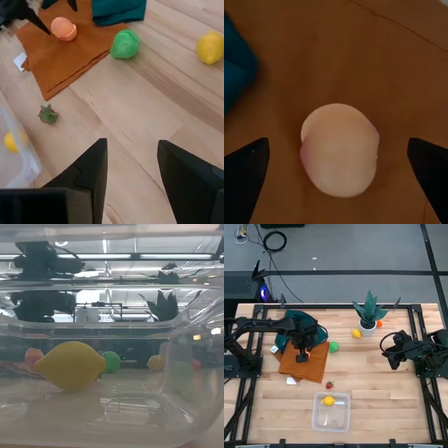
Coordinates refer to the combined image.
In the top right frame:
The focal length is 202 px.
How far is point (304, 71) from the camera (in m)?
0.138
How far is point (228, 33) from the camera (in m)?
0.124
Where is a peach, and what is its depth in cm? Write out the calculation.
Position in the image: (339, 148)
Opposite edges: (333, 196), (343, 104)
Apparent size = √((343 − 333)² + (196 − 104)²) = 93 px
Real size ≈ 5.5 cm
Distance = focal length × real size ÷ apparent size = 202 × 5.5 ÷ 93 = 11.9 cm
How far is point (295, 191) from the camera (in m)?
0.145
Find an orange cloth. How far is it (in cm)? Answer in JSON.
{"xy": [419, 81], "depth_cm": 15.3}
